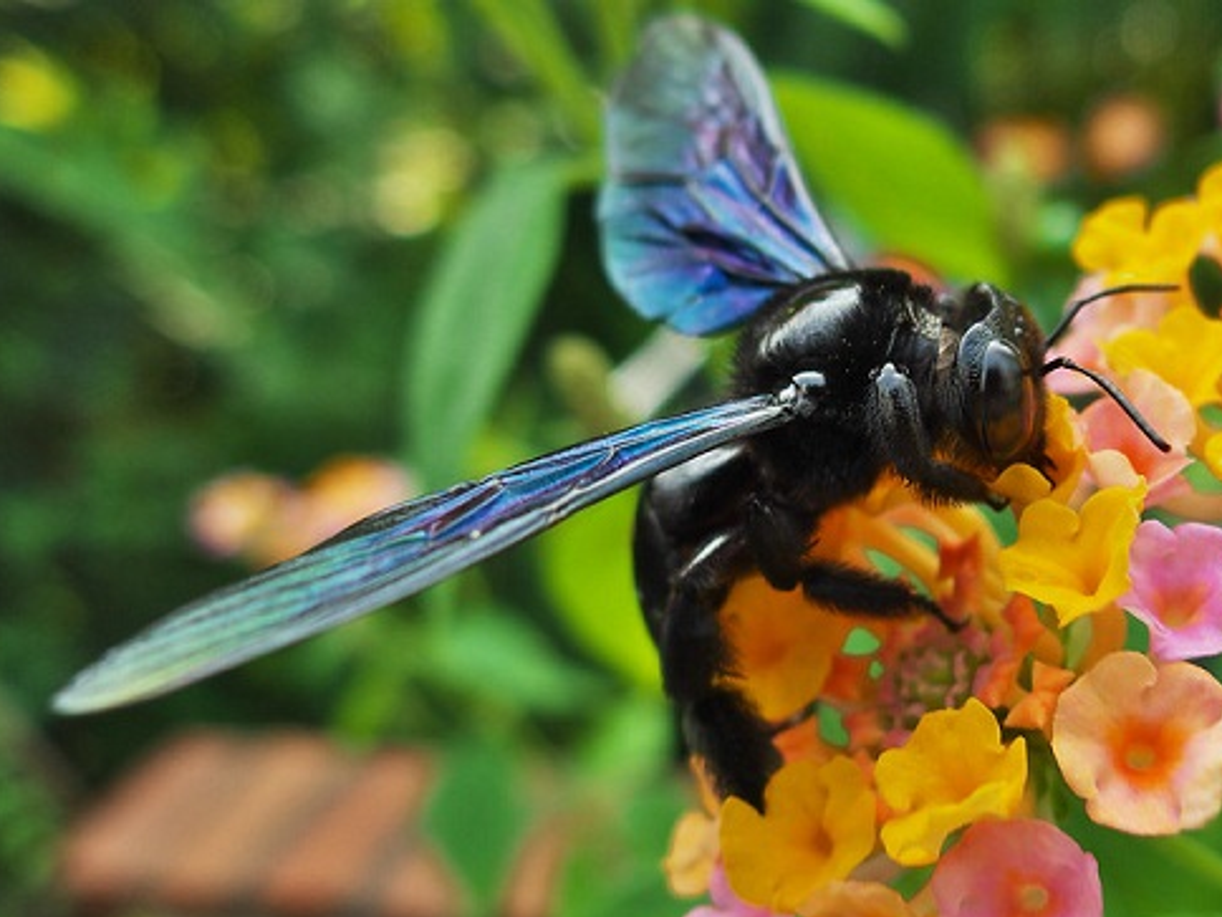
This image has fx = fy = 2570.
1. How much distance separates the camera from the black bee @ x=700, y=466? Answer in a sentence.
The z-distance from the camera to the black bee @ x=700, y=466 is 10.1cm.
